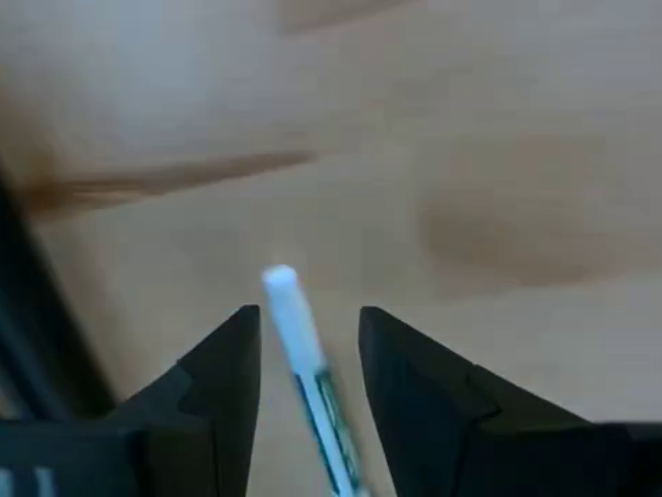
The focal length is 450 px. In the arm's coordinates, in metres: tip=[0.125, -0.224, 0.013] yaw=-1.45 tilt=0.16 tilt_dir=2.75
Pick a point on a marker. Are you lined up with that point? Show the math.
Marker: at (290, 308)
Spot straight below the gripper: (317, 286)
Error right in the image ~ -0.008 m
Error up in the image ~ -0.008 m
Image right, in the arm's axes = (cos(yaw), sin(yaw)) = (cos(-1.45), sin(-1.45)) = (0.121, -0.993)
Image up, in the arm's axes = (-sin(yaw), cos(yaw)) = (0.993, 0.121)
Move = error right * image right + error up * image up = -0.008 * (0.121, -0.993) + (-0.008) * (0.993, 0.121) = (-0.009, 0.007) m
Goal = tip + move = (0.125, -0.224) + (-0.009, 0.007) = (0.116, -0.217) m
Distance to move = sqrt((-0.009)**2 + 0.007**2) = 0.011 m
Lined up (within 0.02 m)? 0.011 < 0.02, so yes
